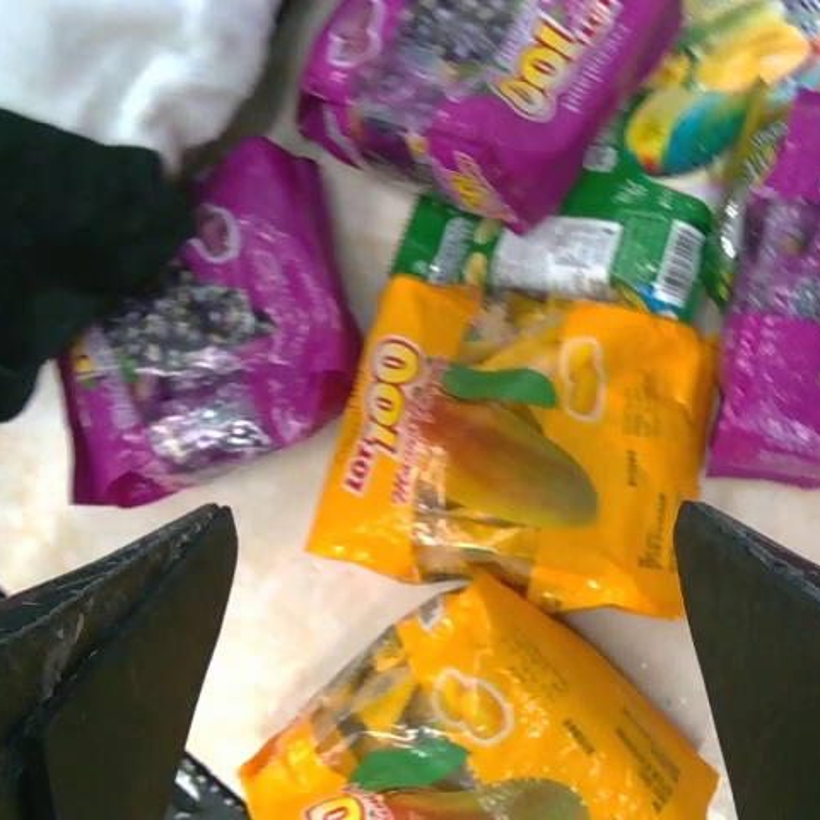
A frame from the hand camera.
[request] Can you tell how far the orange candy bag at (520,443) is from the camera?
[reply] about 300 mm
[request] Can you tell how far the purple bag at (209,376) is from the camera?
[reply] about 347 mm
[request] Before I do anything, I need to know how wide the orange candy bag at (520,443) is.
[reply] about 155 mm
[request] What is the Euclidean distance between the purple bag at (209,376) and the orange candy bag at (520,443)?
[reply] about 154 mm
